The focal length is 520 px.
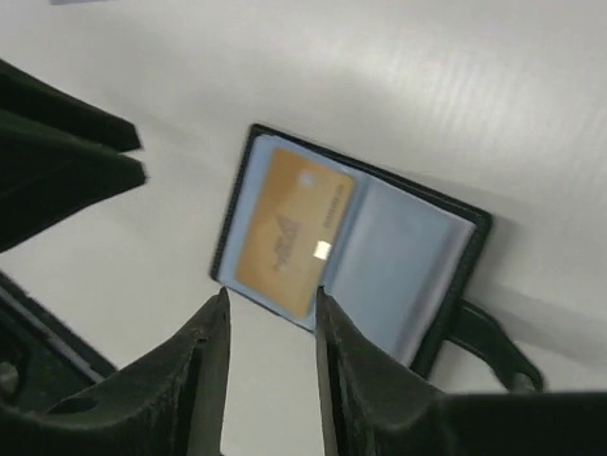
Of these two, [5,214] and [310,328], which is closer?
[5,214]

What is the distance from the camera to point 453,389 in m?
0.260

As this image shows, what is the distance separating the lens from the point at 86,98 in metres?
0.387

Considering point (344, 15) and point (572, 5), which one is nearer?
point (572, 5)

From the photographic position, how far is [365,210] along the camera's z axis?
0.897ft

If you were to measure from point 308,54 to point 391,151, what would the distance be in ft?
0.246

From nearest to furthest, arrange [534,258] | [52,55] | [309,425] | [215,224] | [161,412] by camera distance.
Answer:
[161,412], [534,258], [309,425], [215,224], [52,55]

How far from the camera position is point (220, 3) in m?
0.319

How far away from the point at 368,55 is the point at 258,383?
20.5 cm

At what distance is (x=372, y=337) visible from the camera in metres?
0.278

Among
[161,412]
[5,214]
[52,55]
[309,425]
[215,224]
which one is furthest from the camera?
[52,55]

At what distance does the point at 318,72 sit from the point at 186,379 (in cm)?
23.2

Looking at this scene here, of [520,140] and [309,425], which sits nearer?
[520,140]

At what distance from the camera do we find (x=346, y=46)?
0.279 m

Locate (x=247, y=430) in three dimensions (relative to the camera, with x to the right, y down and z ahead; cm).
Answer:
(-3.6, 13.1, 33.0)

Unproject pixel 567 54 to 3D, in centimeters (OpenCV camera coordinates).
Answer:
(11.5, -7.6, 22.7)

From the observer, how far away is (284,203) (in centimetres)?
29.4

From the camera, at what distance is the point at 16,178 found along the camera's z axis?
20.5 cm

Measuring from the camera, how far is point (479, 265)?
0.250 m

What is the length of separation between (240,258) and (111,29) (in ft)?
0.651

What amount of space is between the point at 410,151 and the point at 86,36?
0.881 feet

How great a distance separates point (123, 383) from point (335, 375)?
36 millimetres

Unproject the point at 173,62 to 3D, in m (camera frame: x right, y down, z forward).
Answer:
(-0.087, -0.110, 0.341)
